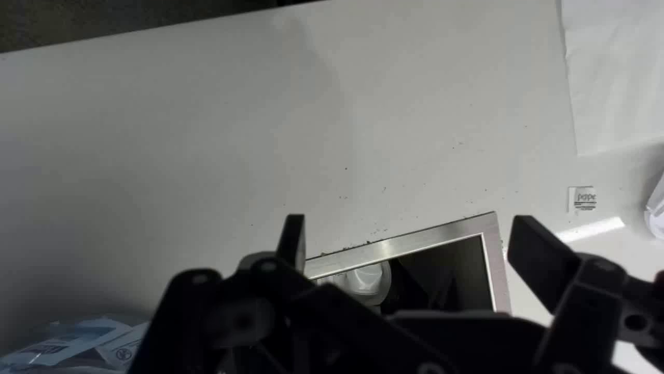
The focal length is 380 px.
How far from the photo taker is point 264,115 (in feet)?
0.99

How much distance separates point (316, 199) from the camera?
1.042ft

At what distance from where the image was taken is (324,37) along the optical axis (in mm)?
303

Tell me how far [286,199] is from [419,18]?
0.18 meters

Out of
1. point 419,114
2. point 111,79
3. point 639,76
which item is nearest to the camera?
point 111,79

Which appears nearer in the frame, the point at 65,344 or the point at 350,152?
the point at 65,344

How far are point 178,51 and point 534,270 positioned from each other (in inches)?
10.85

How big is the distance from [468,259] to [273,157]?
0.668 feet

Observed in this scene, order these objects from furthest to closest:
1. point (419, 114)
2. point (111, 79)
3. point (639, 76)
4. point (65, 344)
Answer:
point (639, 76) > point (419, 114) > point (111, 79) > point (65, 344)

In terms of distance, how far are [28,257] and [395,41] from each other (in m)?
0.33

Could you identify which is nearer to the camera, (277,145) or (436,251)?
(277,145)

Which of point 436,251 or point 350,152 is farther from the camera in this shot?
point 436,251

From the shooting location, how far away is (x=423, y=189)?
1.090ft

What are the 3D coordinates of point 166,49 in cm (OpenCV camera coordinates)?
(-12.6, -10.4, 28.6)

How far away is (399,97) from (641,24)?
0.24 metres

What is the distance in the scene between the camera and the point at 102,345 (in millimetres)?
247

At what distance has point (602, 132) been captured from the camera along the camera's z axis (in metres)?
0.35

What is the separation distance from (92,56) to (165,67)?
0.166ft

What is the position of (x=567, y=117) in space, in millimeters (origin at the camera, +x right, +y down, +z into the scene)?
(211, -65, 346)

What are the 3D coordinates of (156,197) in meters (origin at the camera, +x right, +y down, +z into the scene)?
(-0.139, 0.007, 0.296)

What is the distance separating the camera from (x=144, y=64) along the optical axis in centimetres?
28.4

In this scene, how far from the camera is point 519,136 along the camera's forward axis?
0.34 metres

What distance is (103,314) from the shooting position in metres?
0.30
